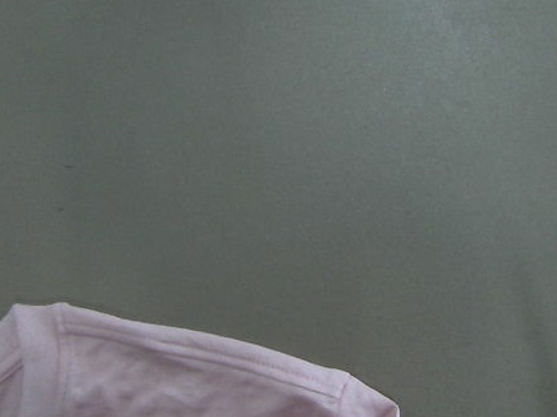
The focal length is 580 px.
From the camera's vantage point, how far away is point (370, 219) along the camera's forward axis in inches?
10.39

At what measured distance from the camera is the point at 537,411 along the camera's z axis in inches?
9.44

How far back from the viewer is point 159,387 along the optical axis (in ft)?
0.865

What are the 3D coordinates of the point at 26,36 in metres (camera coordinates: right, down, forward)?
(-0.131, -0.090, 0.308)

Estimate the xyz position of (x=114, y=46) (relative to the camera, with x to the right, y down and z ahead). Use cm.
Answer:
(-8.4, -8.3, 29.9)

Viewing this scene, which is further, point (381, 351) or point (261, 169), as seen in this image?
point (261, 169)

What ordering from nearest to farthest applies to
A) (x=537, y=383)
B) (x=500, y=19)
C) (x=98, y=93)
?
(x=537, y=383)
(x=500, y=19)
(x=98, y=93)

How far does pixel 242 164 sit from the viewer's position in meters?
0.277

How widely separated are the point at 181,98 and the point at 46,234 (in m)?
0.091

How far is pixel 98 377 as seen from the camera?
0.885 ft

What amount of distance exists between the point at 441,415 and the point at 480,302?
50 millimetres

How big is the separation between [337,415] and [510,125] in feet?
0.495

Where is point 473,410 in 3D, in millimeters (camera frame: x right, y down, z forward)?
(83, 85, 244)

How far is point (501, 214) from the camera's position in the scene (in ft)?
0.838

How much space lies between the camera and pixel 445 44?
0.273 meters

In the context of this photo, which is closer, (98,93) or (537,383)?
(537,383)

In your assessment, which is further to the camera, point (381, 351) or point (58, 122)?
point (58, 122)

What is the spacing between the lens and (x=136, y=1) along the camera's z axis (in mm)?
302

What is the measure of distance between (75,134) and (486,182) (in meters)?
0.201

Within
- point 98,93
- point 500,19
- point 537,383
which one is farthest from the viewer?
point 98,93

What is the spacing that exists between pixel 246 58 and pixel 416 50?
84 millimetres

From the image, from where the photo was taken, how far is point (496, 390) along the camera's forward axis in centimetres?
24.4
